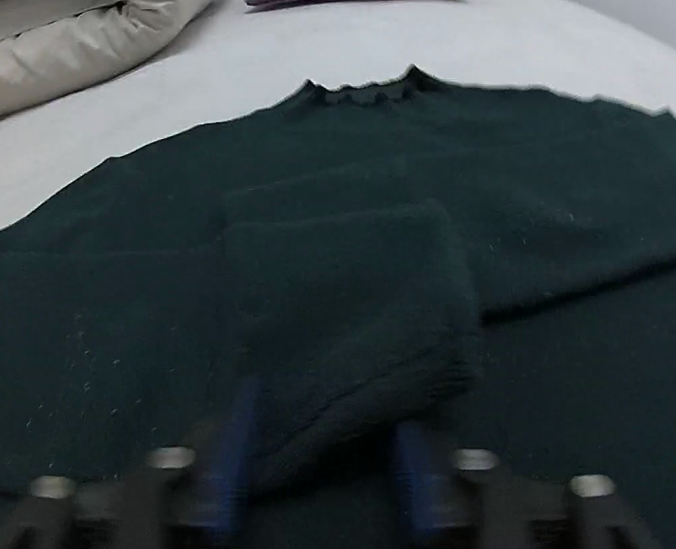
white bed position in the image:
(552,31)
point (46,61) → point (251,6) length:
40.8 centimetres
camera depth of the dark green knit sweater near (552,184):
20.1 centimetres
point (39,53) vs point (464,12) nearer camera:
point (39,53)
range to the rolled beige duvet near (50,3):
38.8 centimetres
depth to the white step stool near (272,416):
not in view
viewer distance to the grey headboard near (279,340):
not in the image
